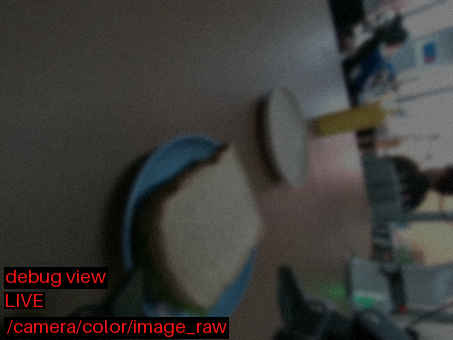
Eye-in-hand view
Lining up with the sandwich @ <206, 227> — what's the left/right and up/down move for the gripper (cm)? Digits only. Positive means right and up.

-1.0, 0.5

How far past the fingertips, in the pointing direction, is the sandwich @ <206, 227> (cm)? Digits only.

8.7

